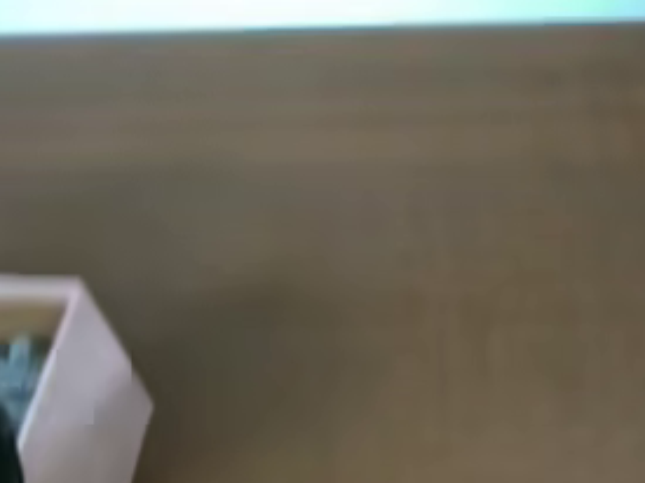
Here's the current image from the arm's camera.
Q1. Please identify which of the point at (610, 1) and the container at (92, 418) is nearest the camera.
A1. The container at (92, 418)

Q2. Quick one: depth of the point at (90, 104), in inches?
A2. 22 inches

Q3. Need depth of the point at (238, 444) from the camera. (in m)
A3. 0.38 meters

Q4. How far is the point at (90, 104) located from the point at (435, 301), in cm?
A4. 30 centimeters

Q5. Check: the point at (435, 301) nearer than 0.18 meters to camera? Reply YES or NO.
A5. NO

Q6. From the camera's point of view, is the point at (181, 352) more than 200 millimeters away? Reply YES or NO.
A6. YES

